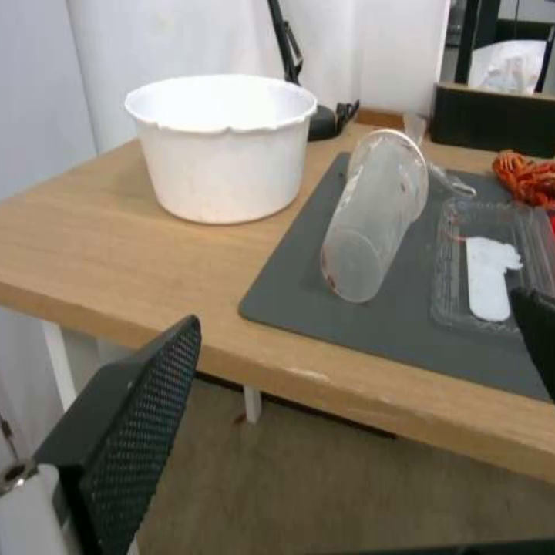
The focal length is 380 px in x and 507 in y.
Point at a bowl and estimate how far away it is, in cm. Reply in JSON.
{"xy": [223, 137], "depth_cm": 37.2}
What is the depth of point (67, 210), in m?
0.44
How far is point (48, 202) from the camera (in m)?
0.46
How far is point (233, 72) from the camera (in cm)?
88.2
